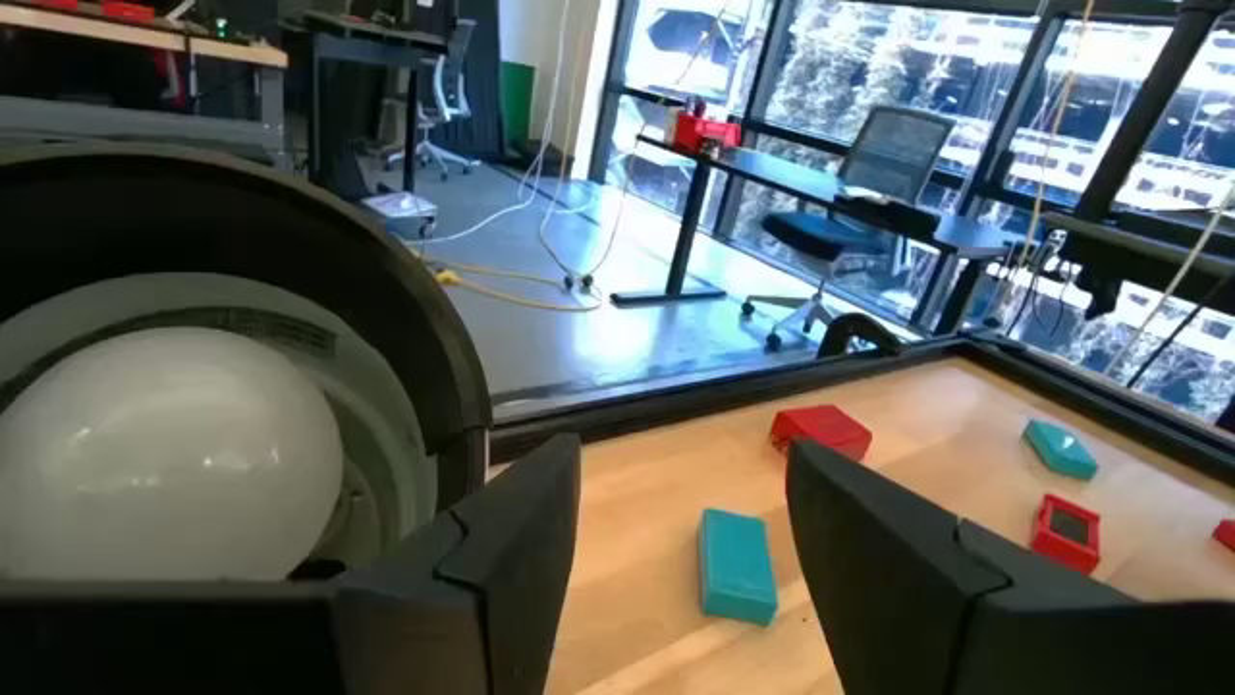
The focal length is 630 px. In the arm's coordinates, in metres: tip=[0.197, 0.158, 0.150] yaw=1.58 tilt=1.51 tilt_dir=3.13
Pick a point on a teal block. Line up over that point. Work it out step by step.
Teal block: pixel (736, 562)
Going straight down, the gripper lands: below the picture
Error right in the picture ≈ 0.082 m
Error up in the picture ≈ 0.152 m
Picture right, in the arm's axes = (cos(yaw), sin(yaw)) = (cos(1.58), sin(1.58)) = (-0.009, 1.000)
Picture up, in the arm's axes = (-sin(yaw), cos(yaw)) = (-1.000, -0.009)
Move = error right × picture right + error up × picture up = 0.082 × (-0.009, 1.000) + 0.152 × (-1.000, -0.009) = (-0.153, 0.081) m
Target = tip + move = (0.197, 0.158) + (-0.153, 0.081) = (0.044, 0.239) m
Length of the move = √((-0.153)² + 0.081²) = 0.173 m
Lined up before the move (within 0.02 m)? 0.173 ≥ 0.02, so no
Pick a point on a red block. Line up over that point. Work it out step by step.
Red block: pixel (821, 423)
Going straight down, the gripper lands: below the picture
Error right in the picture ≈ 0.165 m
Error up in the picture ≈ 0.295 m
Picture right, in the arm's axes = (cos(yaw), sin(yaw)) = (cos(1.58), sin(1.58)) = (-0.009, 1.000)
Picture up, in the arm's axes = (-sin(yaw), cos(yaw)) = (-1.000, -0.009)
Move = error right × picture right + error up × picture up = 0.165 × (-0.009, 1.000) + 0.295 × (-1.000, -0.009) = (-0.296, 0.162) m
Target = tip + move = (0.197, 0.158) + (-0.296, 0.162) = (-0.099, 0.320) m
Length of the move = √((-0.296)² + 0.162²) = 0.337 m
Lined up before the move (within 0.02 m)? 0.337 ≥ 0.02, so no
